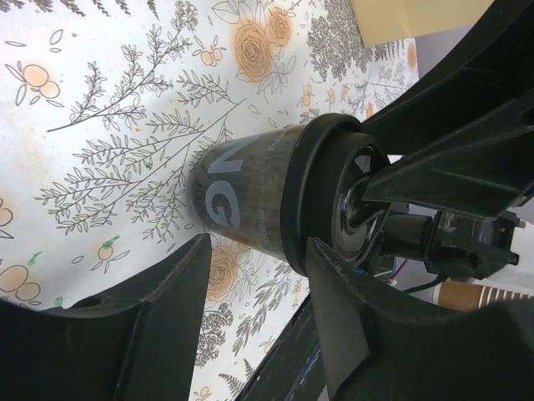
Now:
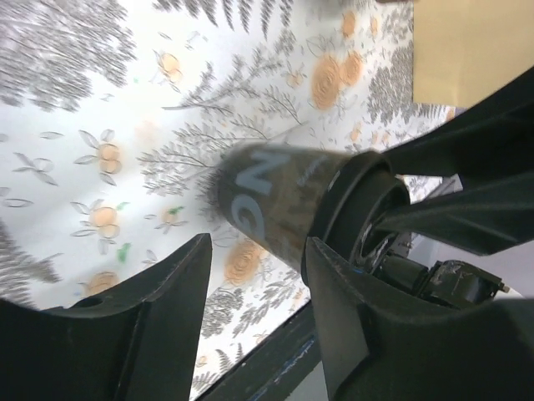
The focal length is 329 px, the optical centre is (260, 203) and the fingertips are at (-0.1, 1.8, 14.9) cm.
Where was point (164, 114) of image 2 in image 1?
[53, 138]
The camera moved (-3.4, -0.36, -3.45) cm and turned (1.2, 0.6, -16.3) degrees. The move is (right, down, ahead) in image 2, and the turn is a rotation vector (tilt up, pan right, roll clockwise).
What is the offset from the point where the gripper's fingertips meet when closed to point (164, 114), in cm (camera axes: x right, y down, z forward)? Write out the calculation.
In image 1: (53, 138)
Lens distortion: small
Corrected for the turn = (53, 138) rotated by (-1.2, -0.6, 16.3) degrees = (75, 89)
Parallax in x = 75 - 164 = -89 px
Pixels from centre = 75 - 260 = -185 px
Depth = (focal length * move right - pixels from centre * move ahead) / parallax = (329 * (-3.4) - (-185) * (-3.45)) / (-89) = (-1118.6 - 638.25) / (-89) = -1756.85 / (-89) = 19.7 cm
Right of the camera = (x - centre x) * depth / focal length = (164 - 260) * 19.7 / 329 = -5.7 cm
Down from the camera = (y - centre y) * depth / focal length = (114 - 203) * 19.7 / 329 = -5.3 cm
Offset = (right, down, depth) - fingertips = (-5.7, -5.3, 19.7) - (-0.1, 1.8, 14.9) = (-5.6, -7.1, 4.8) cm
Between the fingers? no
